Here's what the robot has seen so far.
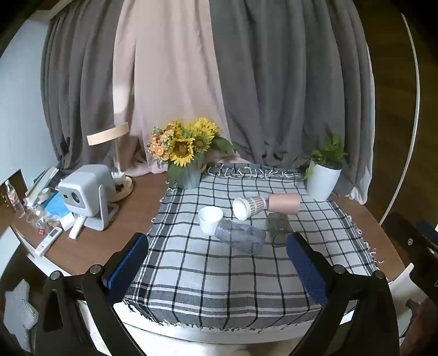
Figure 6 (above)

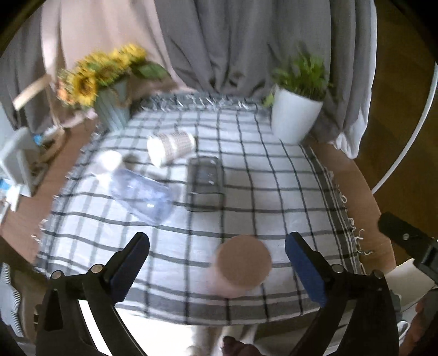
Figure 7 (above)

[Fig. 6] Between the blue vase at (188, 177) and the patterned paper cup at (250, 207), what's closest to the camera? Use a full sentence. Between the patterned paper cup at (250, 207) and the blue vase at (188, 177), the nearer to the camera turns out to be the patterned paper cup.
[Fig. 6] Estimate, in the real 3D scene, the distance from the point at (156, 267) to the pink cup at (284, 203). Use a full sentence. distance from the point at (156, 267) to the pink cup at (284, 203) is roughly 42.5 centimeters
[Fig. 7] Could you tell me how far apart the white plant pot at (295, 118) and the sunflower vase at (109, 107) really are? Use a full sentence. The actual distance between the white plant pot at (295, 118) and the sunflower vase at (109, 107) is close to 51.9 centimeters.
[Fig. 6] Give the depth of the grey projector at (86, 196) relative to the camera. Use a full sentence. The grey projector at (86, 196) sits 36.7 centimeters from the camera.
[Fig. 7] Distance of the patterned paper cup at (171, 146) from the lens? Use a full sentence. From the lens, the patterned paper cup at (171, 146) is about 33.1 centimeters away.
